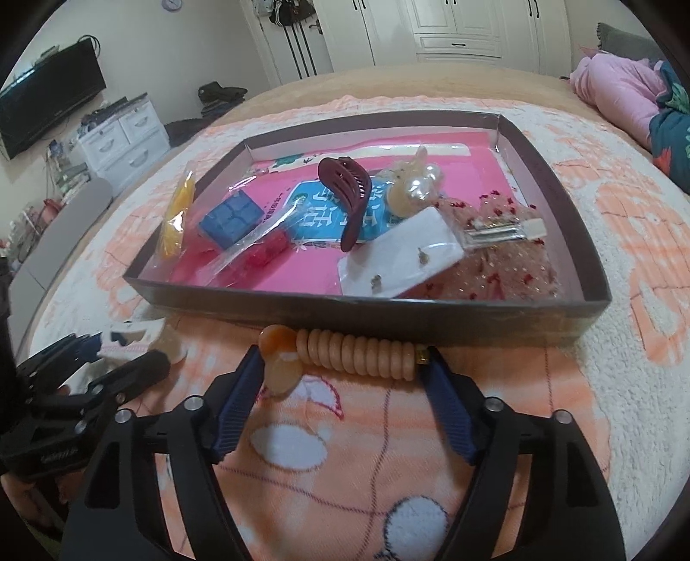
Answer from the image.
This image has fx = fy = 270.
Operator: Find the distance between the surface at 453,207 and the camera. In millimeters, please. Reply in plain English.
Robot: The surface at 453,207 appears at a camera distance of 132 millimeters.
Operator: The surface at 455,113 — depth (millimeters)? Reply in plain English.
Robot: Relative to the camera, the surface at 455,113 sits at a depth of 209 millimeters.
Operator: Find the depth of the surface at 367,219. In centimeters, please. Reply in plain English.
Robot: The camera sees the surface at 367,219 at a depth of 17.9 centimeters.
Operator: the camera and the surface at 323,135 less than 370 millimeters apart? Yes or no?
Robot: Yes
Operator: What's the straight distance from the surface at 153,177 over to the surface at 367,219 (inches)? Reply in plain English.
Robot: A string stretched from the surface at 153,177 to the surface at 367,219 would measure 22.6 inches.
